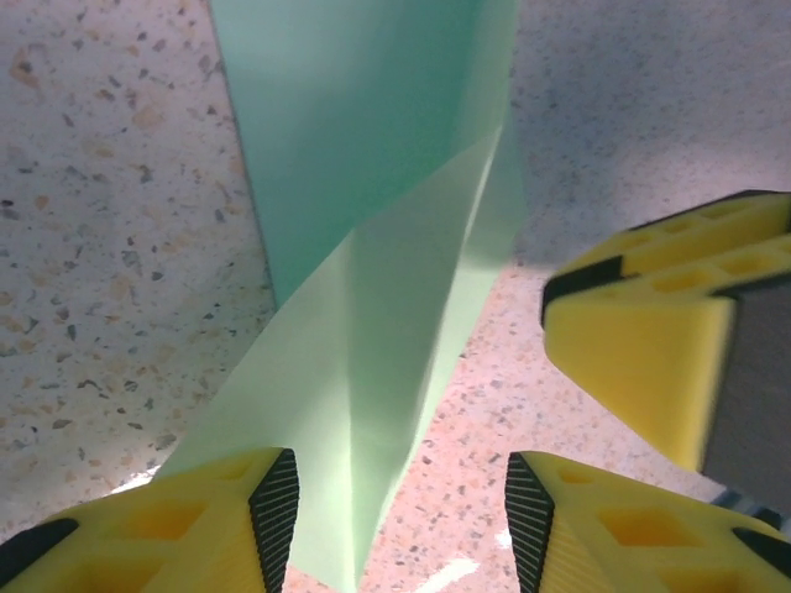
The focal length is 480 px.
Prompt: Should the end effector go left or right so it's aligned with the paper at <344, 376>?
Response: Left, I think.

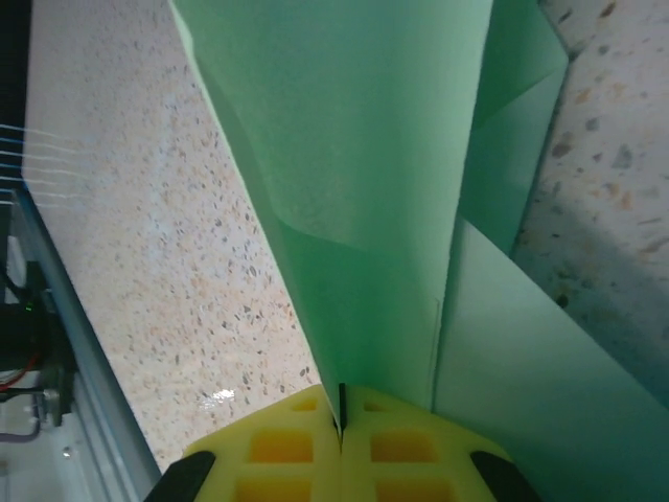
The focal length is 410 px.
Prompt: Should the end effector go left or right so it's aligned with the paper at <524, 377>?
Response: Right, I think.

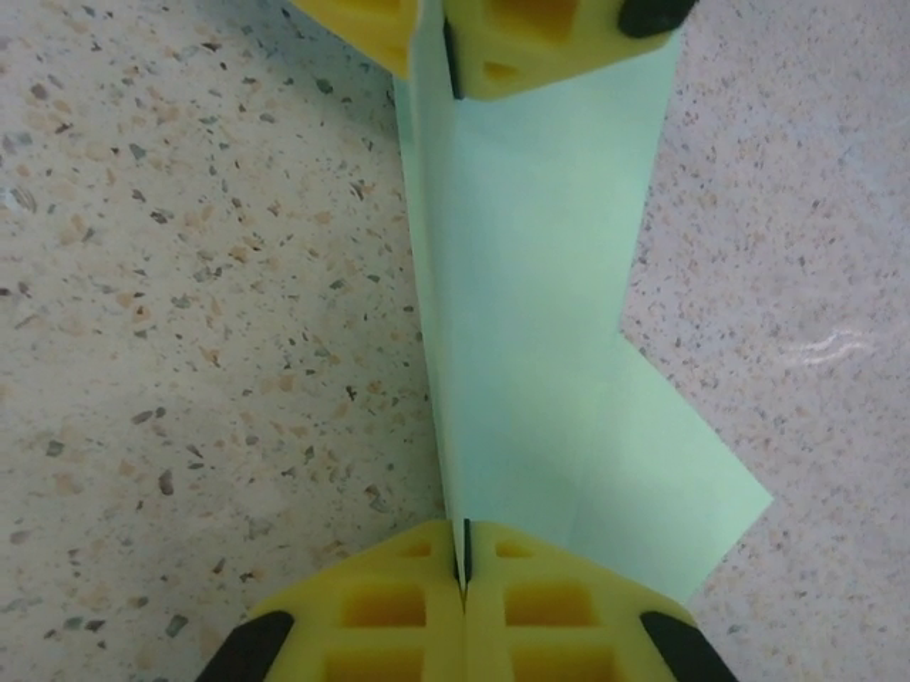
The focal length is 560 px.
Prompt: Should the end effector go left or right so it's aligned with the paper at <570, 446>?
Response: Right, I think.

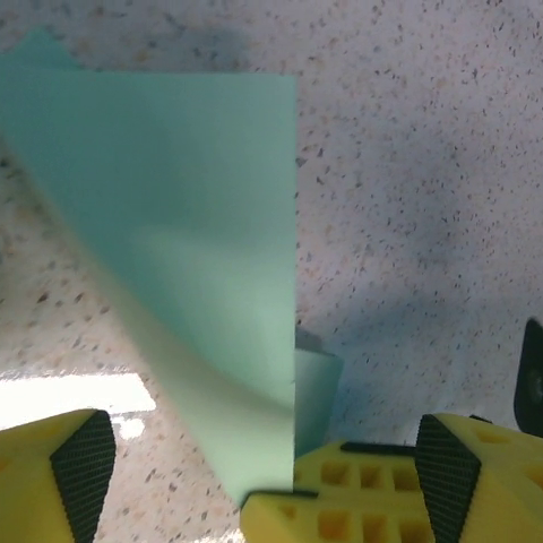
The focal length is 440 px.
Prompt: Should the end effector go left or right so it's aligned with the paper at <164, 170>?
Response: Left, I think.

